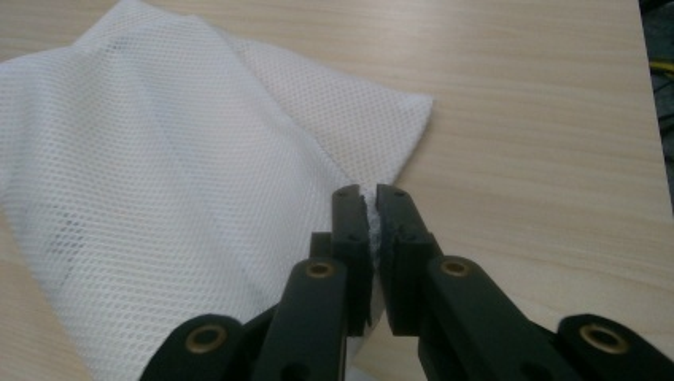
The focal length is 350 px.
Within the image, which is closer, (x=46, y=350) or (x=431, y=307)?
(x=431, y=307)

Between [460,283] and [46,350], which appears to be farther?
[46,350]

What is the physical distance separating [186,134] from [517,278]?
0.197 meters

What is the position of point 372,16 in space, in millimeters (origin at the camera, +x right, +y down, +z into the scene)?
(27, -130, 257)

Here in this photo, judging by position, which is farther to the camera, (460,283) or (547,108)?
(547,108)

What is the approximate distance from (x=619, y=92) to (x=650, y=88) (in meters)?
0.018

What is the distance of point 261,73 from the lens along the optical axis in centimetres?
22.4

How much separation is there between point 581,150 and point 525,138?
3.0 centimetres

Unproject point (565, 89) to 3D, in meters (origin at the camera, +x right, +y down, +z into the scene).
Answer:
(0.140, -0.062, 0.210)

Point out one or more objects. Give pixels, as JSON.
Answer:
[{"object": "white mesh cloth", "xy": [150, 183]}]

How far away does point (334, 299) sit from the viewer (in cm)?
6.4

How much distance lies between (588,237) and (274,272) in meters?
0.159

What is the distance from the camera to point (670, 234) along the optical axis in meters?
0.171

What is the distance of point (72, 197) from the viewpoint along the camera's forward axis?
0.596ft

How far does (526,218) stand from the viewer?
0.597ft

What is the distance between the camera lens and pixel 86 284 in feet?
0.541

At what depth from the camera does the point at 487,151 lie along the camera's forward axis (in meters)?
0.201

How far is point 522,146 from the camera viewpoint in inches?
7.83
